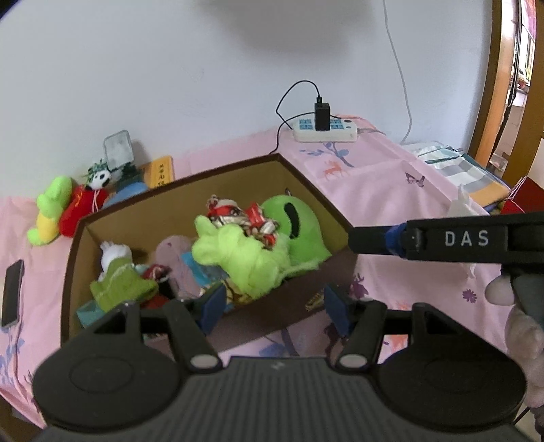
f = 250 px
[request] is the camera less than 200mm away from pixel 291,60
[reply] No.
[request] Which is the more distant of the pink sheet located at 390,190 and the power strip located at 326,135?
[reply] The power strip.
[request] Say which is nearer to the lens: the cardboard box located at 272,305 or pixel 162,134.
[reply] The cardboard box located at 272,305.
[request] Depth estimate for pixel 316,268, please.
[reply] 215mm.
[request] Find the distance between pixel 421,50 and the camera.
[reply] 626mm.
[request] What depth does the camera see pixel 242,235 at?
[reply] 252mm.
[request] Depth estimate for pixel 286,349, please.
[reply] 263mm.
[request] How far is pixel 316,268 from the pink sheet located at 390,190?
[reply] 320mm.
